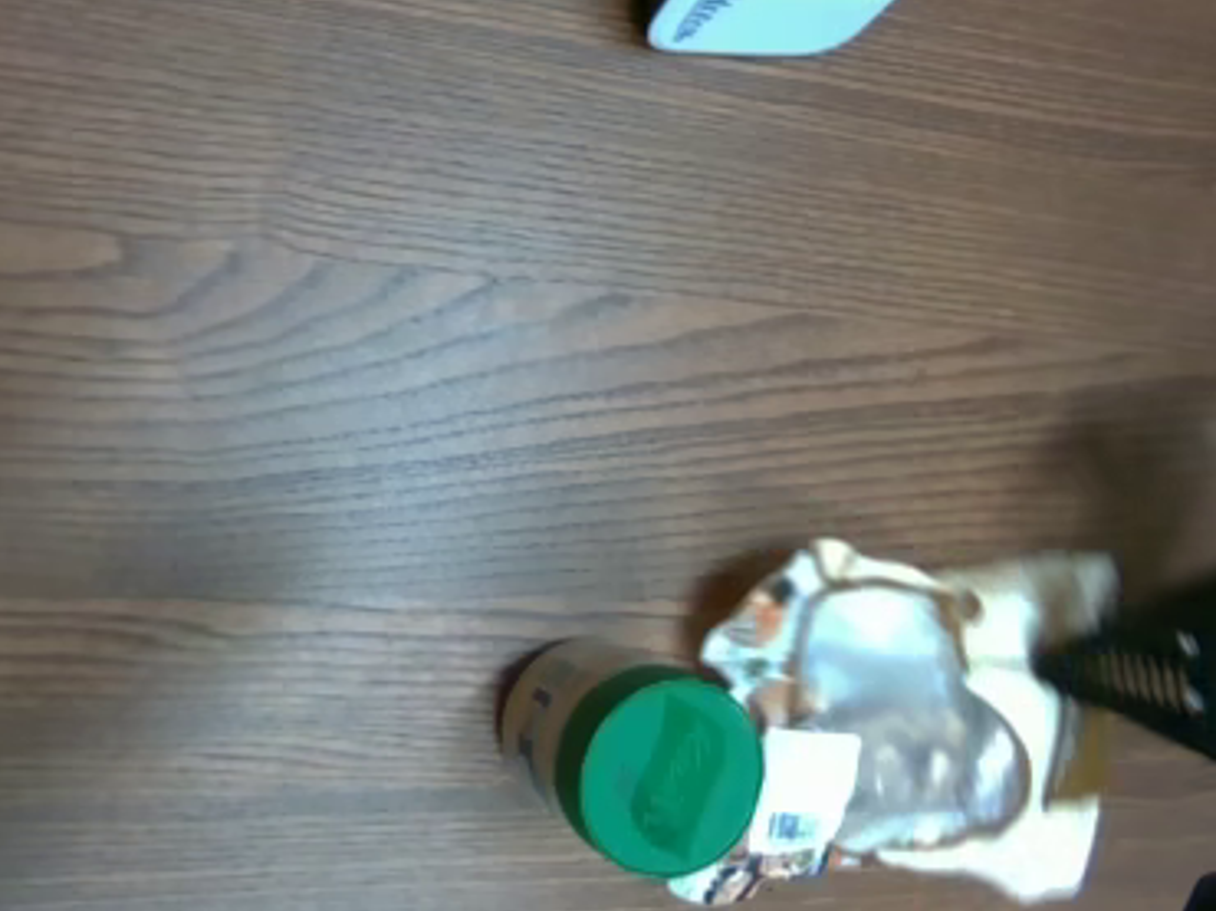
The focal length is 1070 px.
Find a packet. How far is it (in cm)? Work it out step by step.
Position in the image: (935, 771)
Edges: (885, 864), (904, 566)
Size in the image = √((904 - 885)² + (864 - 566)²) = 299 px
Physical size ≈ 12.9 cm
Depth = focal length · physical size / size in the image = 1070 · 12.9 / 299 = 46.2 cm
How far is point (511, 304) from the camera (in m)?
0.400
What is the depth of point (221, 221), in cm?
36.7
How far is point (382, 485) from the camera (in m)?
0.391
